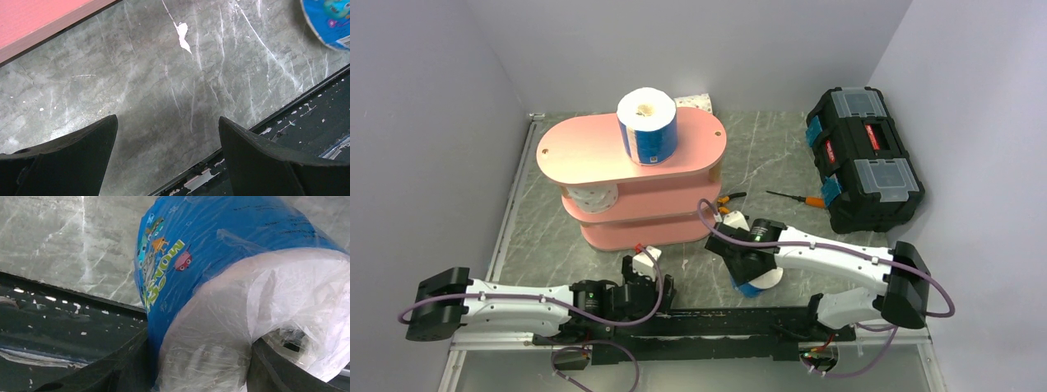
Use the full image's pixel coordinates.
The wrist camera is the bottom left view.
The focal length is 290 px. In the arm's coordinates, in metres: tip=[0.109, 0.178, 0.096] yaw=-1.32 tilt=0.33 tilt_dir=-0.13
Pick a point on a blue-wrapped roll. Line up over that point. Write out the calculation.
Blue-wrapped roll: at (237, 260)
Spot straight below the gripper: (190, 260)
Gap right in the picture: about 0.012 m
Gap up in the picture: about 0.054 m
Picture right, in the arm's axes = (cos(yaw), sin(yaw)) = (cos(-1.32), sin(-1.32)) = (0.248, -0.969)
Picture up, in the arm's axes = (-sin(yaw), cos(yaw)) = (0.969, 0.248)
Move = gap right * picture right + gap up * picture up = 0.012 * (0.248, -0.969) + 0.054 * (0.969, 0.248) = (0.055, 0.002) m
Goal = tip + move = (0.109, 0.178) + (0.055, 0.002) = (0.164, 0.180) m
Length of the move = sqrt(0.055^2 + 0.002^2) = 0.055 m
Lined up already (within 0.02 m)? 0.055 >= 0.02, so no
